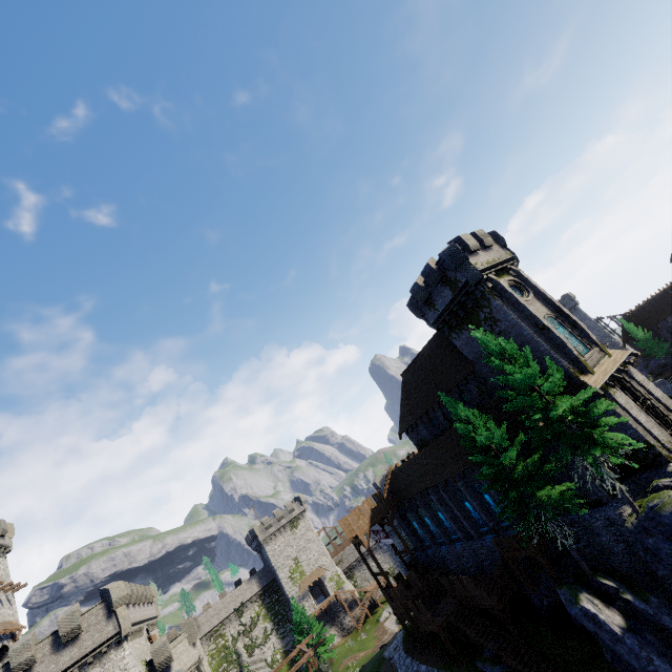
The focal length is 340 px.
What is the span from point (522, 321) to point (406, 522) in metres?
29.1

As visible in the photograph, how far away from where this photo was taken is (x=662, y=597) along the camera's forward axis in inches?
749

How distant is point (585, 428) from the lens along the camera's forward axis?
18.7 meters

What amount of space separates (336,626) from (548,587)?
48276 millimetres

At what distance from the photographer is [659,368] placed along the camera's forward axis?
50.0 m

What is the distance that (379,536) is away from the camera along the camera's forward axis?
3728cm

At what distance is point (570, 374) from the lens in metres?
23.4

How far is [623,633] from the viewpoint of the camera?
59.4 ft

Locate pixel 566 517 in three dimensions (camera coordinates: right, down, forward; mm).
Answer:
(16195, 12727, 23609)

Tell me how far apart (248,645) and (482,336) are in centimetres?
6549

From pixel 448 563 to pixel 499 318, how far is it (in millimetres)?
27313

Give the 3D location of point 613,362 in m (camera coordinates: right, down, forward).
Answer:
(20.16, 1.94, 24.39)

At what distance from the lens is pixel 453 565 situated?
3528cm

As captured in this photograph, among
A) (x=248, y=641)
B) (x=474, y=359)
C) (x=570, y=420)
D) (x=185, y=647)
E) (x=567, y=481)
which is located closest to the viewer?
(x=570, y=420)

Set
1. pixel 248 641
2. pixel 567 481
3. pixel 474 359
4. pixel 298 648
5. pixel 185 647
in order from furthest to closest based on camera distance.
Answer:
pixel 248 641, pixel 298 648, pixel 185 647, pixel 474 359, pixel 567 481

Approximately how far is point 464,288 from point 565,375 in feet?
31.0

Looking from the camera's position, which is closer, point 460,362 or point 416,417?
point 460,362

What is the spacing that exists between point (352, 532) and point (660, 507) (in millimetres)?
29965

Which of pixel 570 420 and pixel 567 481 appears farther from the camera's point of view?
pixel 567 481

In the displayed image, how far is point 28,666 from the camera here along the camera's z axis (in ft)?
83.9

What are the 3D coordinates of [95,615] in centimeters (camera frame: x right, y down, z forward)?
(-2028, 2355, 2828)

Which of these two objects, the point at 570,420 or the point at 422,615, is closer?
the point at 570,420

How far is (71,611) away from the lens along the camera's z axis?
27703mm
